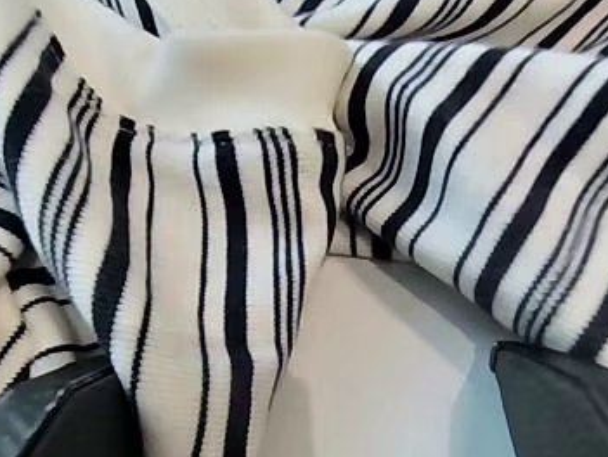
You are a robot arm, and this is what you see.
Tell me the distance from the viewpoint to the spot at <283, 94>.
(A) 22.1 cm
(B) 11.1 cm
(B) 11.1 cm
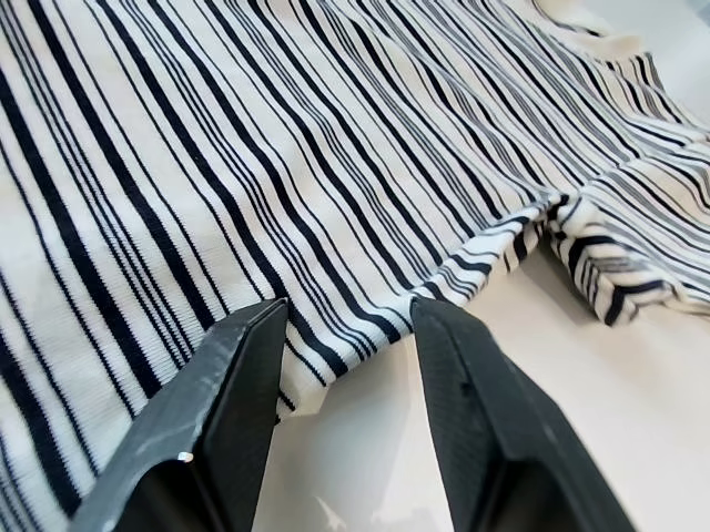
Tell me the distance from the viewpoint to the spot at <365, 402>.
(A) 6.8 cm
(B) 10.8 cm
(B) 10.8 cm
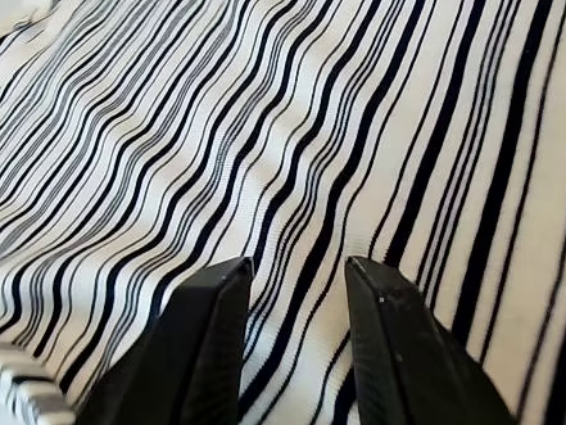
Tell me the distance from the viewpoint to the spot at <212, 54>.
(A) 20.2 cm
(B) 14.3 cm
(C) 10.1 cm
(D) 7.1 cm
(A) 20.2 cm
